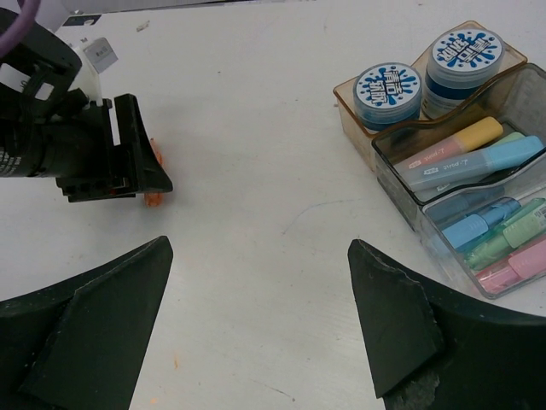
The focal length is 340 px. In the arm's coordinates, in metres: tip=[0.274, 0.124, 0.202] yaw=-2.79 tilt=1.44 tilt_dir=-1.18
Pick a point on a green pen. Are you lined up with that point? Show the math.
Green pen: pixel (518, 230)
Spot straight below the gripper: (324, 332)
Gap right in the picture: about 0.171 m
Gap up in the picture: about 0.068 m
Picture right, in the arm's axes = (cos(yaw), sin(yaw)) = (cos(-2.79), sin(-2.79)) = (-0.939, -0.344)
Picture up, in the arm's axes = (-sin(yaw), cos(yaw)) = (0.344, -0.939)
Move = gap right * picture right + gap up * picture up = 0.171 * (-0.939, -0.344) + 0.068 * (0.344, -0.939) = (-0.137, -0.123) m
Target = tip + move = (0.274, 0.124) + (-0.137, -0.123) = (0.137, 0.001) m
Length of the move = sqrt((-0.137)^2 + (-0.123)^2) = 0.184 m
Lined up (within 0.02 m)? 0.184 >= 0.02, so no
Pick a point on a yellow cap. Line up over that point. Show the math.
Yellow cap: pixel (486, 130)
Spot straight below the gripper: (324, 332)
Gap right in the picture: about 0.177 m
Gap up in the picture: about 0.175 m
Picture right, in the arm's axes = (cos(yaw), sin(yaw)) = (cos(-2.79), sin(-2.79)) = (-0.939, -0.344)
Picture up, in the arm's axes = (-sin(yaw), cos(yaw)) = (0.344, -0.939)
Move = gap right * picture right + gap up * picture up = 0.177 * (-0.939, -0.344) + 0.175 * (0.344, -0.939) = (-0.106, -0.225) m
Target = tip + move = (0.274, 0.124) + (-0.106, -0.225) = (0.168, -0.101) m
Length of the move = sqrt((-0.106)^2 + (-0.225)^2) = 0.249 m
Lined up to begin with (within 0.02 m)? 0.249 >= 0.02, so no
